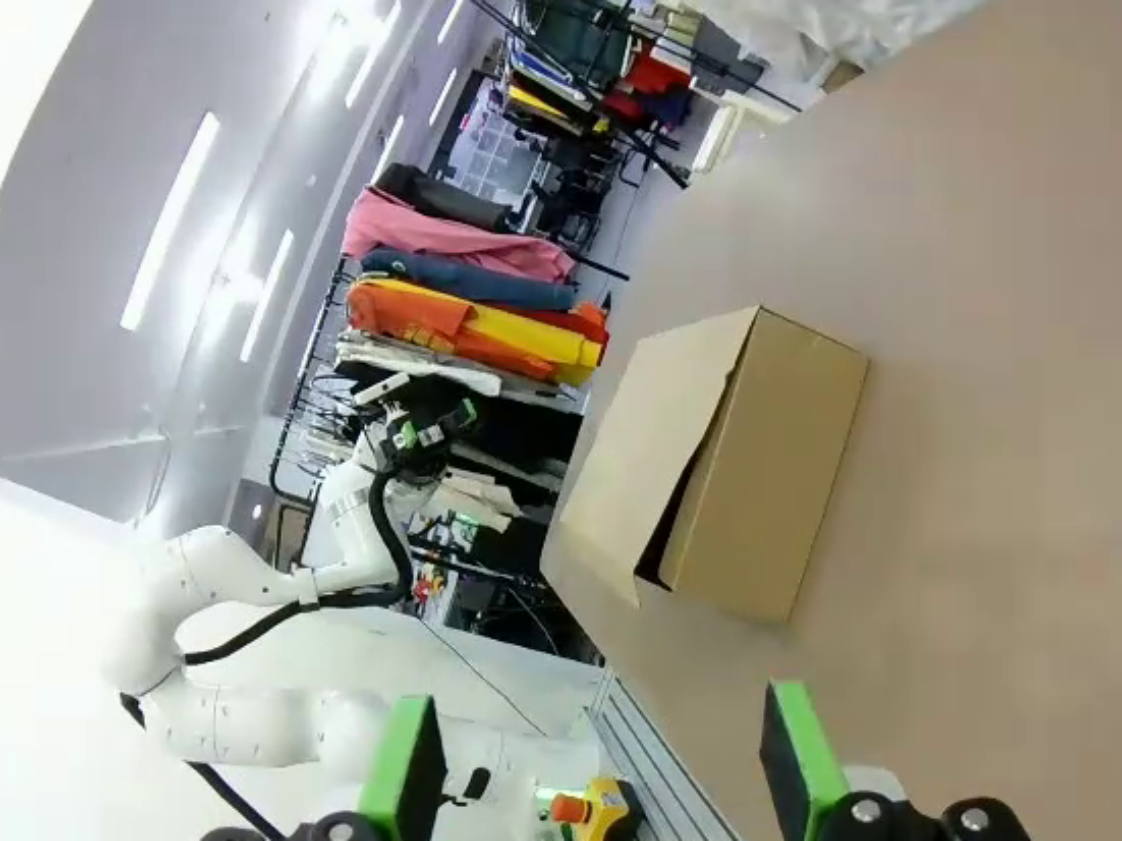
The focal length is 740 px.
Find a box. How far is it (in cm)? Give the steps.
Location: (699, 497)
Endpoints: (667, 586), (764, 309)
Apparent size = sqrt((764 - 667)**2 + (586 - 309)**2) = 293 px
True size ~ 17.8 cm
Depth = focal length * true size / apparent size = 740 * 17.8 / 293 = 45.0 cm
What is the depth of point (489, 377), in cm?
206.1
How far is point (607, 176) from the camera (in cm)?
650.3
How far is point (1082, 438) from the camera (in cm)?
26.9
